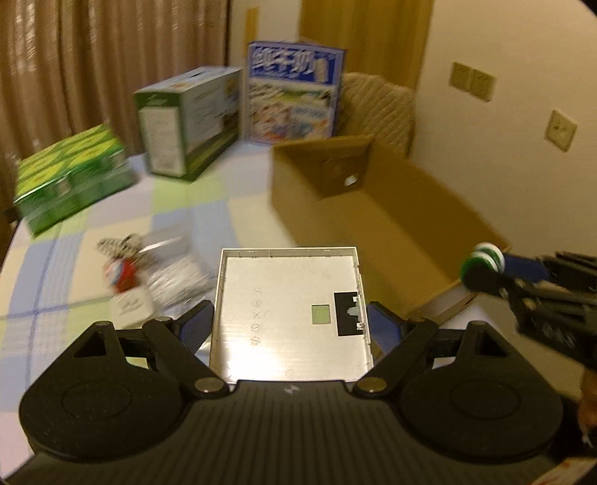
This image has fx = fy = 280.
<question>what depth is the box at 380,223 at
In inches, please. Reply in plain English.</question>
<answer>The depth of the box at 380,223 is 19.8 inches.</answer>
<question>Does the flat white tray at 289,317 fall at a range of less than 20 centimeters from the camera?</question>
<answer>yes</answer>
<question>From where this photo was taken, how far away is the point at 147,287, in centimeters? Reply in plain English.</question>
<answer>In this image, the depth of the point at 147,287 is roughly 33.5 centimeters.</answer>
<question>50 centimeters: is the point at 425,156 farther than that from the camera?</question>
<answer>yes</answer>
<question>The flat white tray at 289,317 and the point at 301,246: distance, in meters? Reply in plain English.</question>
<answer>The 3D distance between the flat white tray at 289,317 and the point at 301,246 comes to 0.262 meters.</answer>
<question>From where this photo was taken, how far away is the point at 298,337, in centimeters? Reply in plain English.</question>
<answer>The range from the camera to the point at 298,337 is 13.6 centimeters.</answer>
